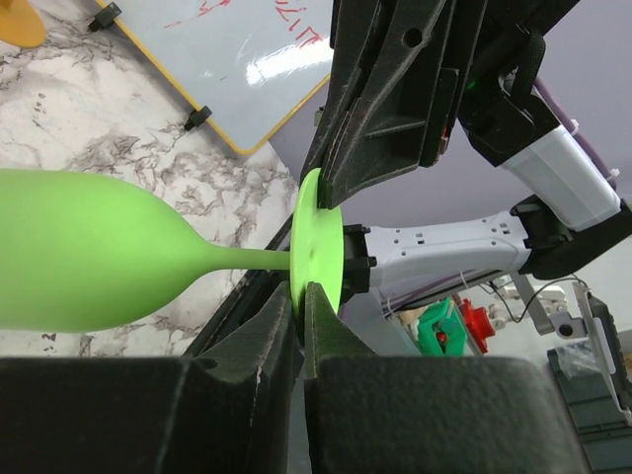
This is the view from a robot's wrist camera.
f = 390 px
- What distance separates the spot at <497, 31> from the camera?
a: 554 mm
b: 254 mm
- b
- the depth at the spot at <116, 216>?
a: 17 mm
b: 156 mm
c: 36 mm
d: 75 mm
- b
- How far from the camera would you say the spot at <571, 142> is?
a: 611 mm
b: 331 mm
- b
